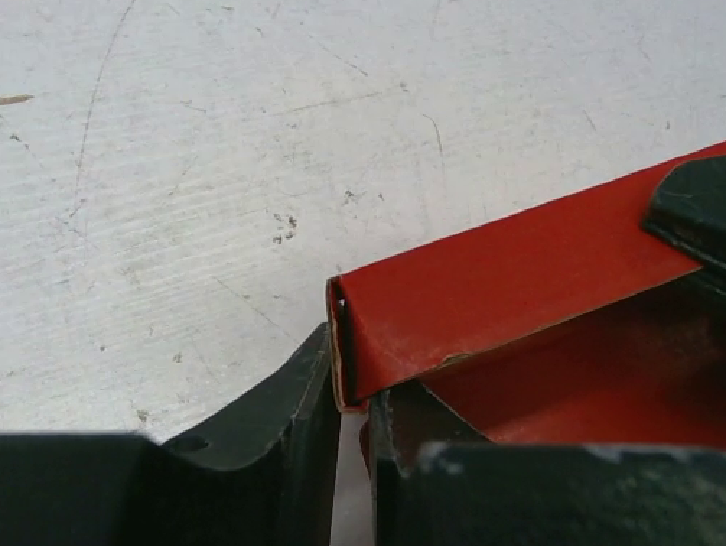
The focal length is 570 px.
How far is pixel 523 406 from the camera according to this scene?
16.5 centimetres

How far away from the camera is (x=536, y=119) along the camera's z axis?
0.762 ft

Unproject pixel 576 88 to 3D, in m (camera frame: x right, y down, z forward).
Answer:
(0.092, -0.079, 0.242)

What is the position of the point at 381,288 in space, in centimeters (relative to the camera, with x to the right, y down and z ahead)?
(0.4, 0.3, 10.7)

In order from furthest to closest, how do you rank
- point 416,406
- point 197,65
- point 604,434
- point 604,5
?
1. point 604,5
2. point 197,65
3. point 604,434
4. point 416,406

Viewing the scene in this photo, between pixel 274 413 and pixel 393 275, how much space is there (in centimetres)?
3.5

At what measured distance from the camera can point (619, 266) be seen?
102 millimetres

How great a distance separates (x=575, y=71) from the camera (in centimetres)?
24.6

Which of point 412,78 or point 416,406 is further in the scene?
point 412,78

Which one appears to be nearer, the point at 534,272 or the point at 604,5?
the point at 534,272

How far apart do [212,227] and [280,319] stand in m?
0.041

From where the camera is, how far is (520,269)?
10.4cm

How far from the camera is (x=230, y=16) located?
0.235 meters

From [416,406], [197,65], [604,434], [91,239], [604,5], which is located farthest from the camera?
[604,5]

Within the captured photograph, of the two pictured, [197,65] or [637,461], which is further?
[197,65]

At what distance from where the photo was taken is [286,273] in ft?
0.628

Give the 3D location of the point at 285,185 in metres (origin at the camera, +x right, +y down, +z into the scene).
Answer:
(-0.028, -0.031, 0.205)

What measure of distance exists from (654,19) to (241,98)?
200mm

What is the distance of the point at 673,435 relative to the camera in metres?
0.166

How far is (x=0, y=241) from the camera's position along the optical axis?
18.4cm

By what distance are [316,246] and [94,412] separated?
0.086 metres

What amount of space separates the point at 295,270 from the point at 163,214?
4.9 centimetres

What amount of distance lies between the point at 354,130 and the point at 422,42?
0.057 m
